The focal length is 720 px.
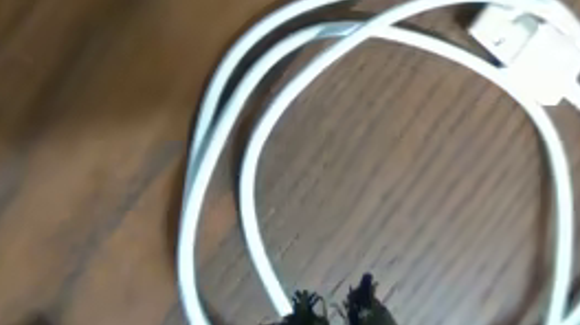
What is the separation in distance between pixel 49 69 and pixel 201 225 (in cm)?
4.5

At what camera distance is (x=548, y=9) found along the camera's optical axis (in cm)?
15.0

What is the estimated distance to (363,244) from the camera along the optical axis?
0.159 metres

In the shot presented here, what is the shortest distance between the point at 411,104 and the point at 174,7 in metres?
0.056

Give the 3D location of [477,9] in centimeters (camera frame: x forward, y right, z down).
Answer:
(15.6, 4.2, -3.4)

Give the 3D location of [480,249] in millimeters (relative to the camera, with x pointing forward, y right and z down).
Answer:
(162, 43, 20)

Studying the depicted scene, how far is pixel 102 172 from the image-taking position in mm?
153

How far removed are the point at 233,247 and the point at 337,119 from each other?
0.035 m

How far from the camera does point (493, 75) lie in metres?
0.155

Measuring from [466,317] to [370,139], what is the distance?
0.047 meters

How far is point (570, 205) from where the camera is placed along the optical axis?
6.34 inches

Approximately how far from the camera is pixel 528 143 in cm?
16.1

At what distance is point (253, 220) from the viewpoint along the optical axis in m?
0.154

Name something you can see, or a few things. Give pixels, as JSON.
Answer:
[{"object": "coiled white cable", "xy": [209, 154]}]

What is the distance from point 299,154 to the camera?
0.511 feet
